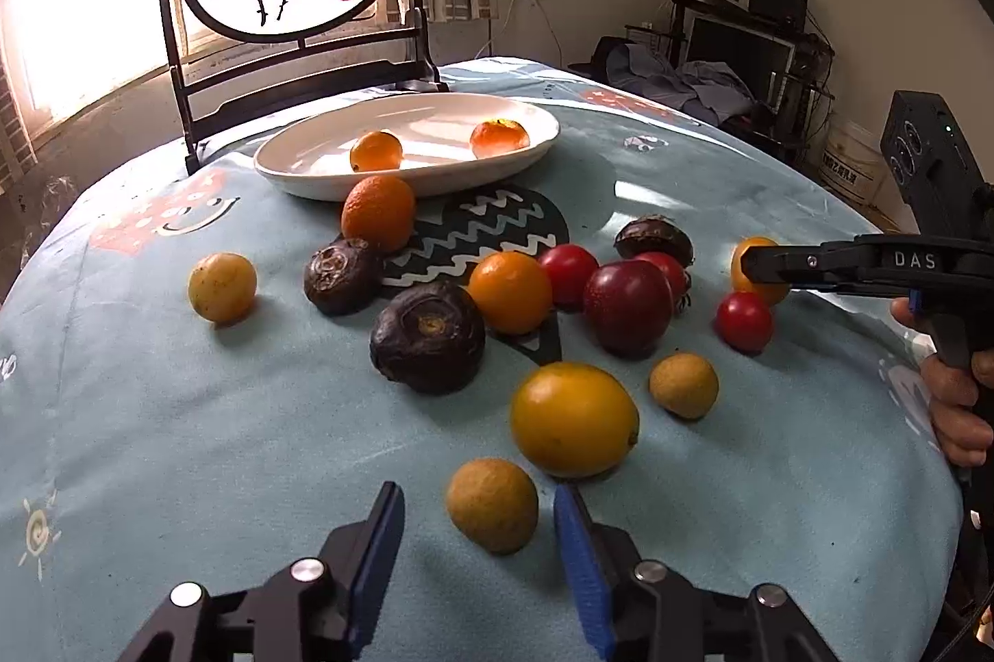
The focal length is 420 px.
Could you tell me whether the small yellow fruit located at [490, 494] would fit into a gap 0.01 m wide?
no

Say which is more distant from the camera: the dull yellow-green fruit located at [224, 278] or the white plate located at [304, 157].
white plate

